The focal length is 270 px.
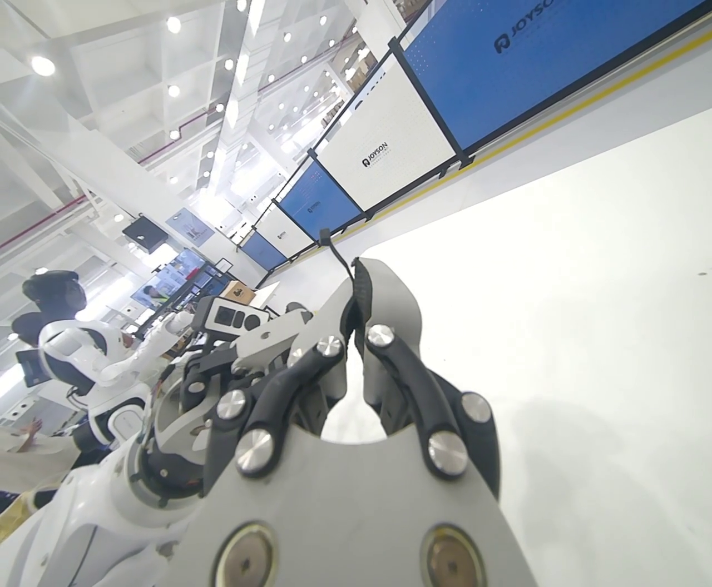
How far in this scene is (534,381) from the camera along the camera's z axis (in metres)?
0.204

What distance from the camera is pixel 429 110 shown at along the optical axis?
209.4 cm

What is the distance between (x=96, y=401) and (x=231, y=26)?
22.157ft

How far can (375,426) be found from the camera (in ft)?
0.921

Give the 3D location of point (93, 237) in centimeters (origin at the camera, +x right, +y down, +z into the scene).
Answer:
(-533.9, -83.0, 491.0)

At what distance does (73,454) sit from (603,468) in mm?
2121

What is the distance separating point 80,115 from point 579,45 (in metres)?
7.085

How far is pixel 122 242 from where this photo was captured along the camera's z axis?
17.148ft

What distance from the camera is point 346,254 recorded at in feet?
9.167

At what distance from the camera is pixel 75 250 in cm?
481.0

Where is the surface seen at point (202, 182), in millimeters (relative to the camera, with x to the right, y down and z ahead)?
(-3666, -2274, 5775)

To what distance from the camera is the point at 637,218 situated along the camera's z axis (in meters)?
0.236

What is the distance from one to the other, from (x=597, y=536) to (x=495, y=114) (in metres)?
2.472

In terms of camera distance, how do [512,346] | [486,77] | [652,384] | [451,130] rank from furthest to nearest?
[451,130] → [486,77] → [512,346] → [652,384]

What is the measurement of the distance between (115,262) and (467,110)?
672.6 cm

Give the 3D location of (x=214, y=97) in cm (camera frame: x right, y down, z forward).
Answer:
(-321.6, -401.2, 546.8)

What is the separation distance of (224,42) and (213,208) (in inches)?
128.02

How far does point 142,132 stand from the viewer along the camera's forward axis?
16.855ft

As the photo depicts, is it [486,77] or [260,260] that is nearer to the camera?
[486,77]

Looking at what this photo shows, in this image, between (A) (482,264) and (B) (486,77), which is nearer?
(A) (482,264)

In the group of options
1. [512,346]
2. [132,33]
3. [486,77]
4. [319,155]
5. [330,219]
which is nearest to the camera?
[512,346]

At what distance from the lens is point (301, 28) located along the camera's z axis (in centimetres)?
541.3

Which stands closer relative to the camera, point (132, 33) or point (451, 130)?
point (451, 130)
